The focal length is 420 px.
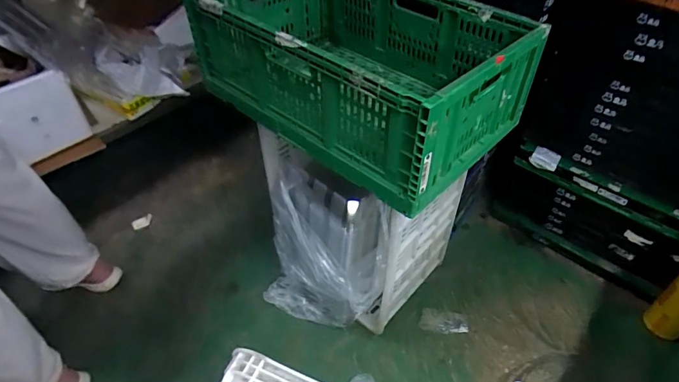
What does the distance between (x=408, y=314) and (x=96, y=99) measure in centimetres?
136.2

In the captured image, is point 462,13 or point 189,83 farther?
point 189,83

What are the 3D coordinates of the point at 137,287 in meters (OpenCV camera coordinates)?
(-0.628, 0.304, 1.379)

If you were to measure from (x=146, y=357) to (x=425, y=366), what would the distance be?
74.9cm

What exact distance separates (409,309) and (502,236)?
452 mm

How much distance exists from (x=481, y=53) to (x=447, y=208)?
41.1cm

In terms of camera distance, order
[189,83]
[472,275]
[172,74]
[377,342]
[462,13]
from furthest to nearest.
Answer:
1. [189,83]
2. [172,74]
3. [472,275]
4. [377,342]
5. [462,13]

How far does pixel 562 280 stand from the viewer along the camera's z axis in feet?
4.296

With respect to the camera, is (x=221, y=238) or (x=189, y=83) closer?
(x=221, y=238)

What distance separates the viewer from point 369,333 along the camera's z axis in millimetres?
1208

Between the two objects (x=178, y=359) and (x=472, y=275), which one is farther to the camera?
(x=472, y=275)

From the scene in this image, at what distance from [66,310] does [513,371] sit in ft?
4.307

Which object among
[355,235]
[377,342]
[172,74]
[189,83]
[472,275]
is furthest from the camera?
[189,83]

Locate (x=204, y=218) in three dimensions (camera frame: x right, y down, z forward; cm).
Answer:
(-47.3, 9.7, 154.6)

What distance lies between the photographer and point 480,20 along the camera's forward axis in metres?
0.792

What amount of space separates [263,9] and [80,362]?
41.25 inches

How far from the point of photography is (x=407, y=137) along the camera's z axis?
623 mm

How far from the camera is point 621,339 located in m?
1.134

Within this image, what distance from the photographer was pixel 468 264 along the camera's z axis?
1391 mm

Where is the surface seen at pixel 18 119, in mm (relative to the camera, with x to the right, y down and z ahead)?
(-961, -215, 1355)

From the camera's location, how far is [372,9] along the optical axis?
1.093 m

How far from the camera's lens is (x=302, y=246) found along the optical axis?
42.21 inches

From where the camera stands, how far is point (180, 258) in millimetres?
1437
